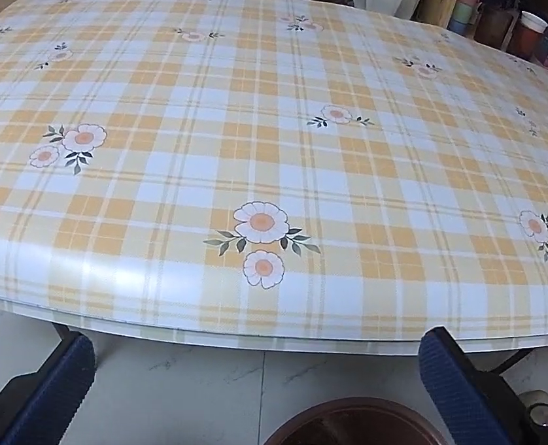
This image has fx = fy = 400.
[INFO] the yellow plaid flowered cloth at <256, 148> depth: 33.5 cm
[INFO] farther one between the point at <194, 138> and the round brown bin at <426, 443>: the round brown bin at <426, 443>
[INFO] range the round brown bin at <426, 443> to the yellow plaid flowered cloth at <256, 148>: 40.0 cm
